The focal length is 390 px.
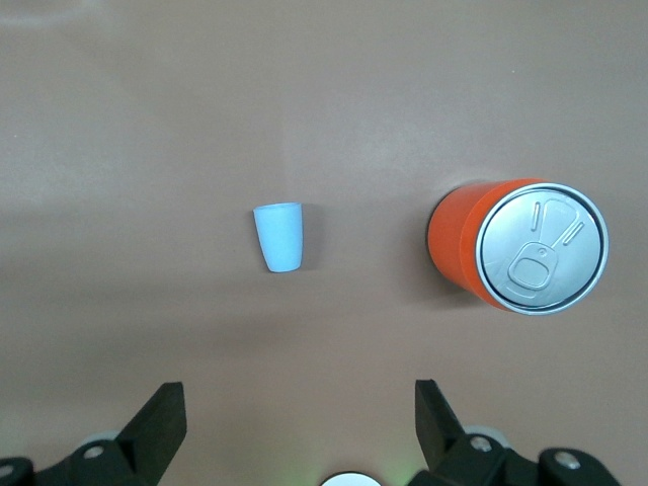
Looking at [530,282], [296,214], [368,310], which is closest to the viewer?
[530,282]

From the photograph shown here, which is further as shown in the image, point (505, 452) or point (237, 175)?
point (237, 175)

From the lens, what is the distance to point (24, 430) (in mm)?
730

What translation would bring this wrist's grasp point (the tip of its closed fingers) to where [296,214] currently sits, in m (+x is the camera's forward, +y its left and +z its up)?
(0.467, 0.038, 0.109)

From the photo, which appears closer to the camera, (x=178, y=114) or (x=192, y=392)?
(x=178, y=114)

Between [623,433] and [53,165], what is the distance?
1.13 m

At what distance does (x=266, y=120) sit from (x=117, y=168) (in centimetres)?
27.0

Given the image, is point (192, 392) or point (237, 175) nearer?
point (237, 175)

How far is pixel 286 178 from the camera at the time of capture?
26.42 inches

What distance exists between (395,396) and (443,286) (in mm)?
222

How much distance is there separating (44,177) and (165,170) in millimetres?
214

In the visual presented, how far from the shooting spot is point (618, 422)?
2.352 ft

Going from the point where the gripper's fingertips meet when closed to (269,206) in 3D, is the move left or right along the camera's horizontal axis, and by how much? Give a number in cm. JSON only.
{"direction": "left", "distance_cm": 8.3}

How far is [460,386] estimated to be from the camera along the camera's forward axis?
712 mm

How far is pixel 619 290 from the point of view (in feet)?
2.25

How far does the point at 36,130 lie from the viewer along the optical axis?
2.176 feet

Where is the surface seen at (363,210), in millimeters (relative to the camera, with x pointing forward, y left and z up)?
(676, -64, 59)

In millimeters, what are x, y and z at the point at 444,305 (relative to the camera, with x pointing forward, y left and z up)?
(694, -210, -108)

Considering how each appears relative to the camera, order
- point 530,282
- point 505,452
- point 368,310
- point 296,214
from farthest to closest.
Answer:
point 368,310
point 296,214
point 530,282
point 505,452

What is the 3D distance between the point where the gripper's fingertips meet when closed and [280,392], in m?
0.60

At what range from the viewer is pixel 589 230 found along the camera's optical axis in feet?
1.58

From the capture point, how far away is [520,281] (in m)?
0.49

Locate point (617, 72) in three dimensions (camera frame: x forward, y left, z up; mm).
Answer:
(643, -481, 285)

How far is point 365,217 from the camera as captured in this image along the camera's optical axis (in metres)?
0.68

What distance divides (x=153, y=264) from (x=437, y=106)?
22.09 inches

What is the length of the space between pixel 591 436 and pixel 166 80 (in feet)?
3.25

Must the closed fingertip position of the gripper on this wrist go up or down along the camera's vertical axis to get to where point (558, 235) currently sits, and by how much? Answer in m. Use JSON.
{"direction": "up", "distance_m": 0.071}
